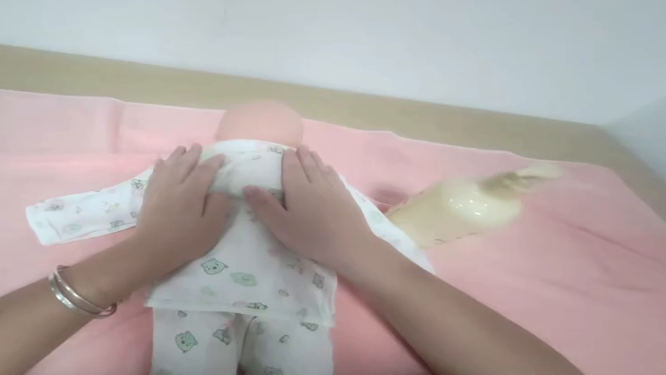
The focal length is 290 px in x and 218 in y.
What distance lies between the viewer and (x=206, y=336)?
0.651ft

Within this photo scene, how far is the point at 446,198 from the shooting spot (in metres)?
0.33

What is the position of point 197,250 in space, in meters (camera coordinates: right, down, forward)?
(-0.106, 0.067, 0.214)

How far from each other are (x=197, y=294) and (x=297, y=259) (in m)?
0.10

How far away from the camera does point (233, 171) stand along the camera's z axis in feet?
0.88

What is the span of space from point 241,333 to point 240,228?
126mm

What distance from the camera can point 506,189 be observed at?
308mm

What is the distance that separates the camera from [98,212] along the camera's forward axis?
0.777 ft

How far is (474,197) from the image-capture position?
12.68 inches

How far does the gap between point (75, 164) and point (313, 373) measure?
39.0 cm

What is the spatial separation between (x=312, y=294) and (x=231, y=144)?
209 mm

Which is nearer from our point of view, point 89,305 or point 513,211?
point 89,305

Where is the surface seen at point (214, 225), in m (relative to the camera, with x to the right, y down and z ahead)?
(-0.094, 0.040, 0.222)

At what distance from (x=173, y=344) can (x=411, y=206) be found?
29.3cm

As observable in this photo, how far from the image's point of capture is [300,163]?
0.988ft

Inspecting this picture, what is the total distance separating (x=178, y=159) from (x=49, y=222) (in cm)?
16.3

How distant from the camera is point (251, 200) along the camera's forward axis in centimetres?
25.3

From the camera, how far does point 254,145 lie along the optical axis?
0.30 metres

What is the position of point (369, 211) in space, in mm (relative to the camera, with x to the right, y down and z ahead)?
(36, 35, 348)
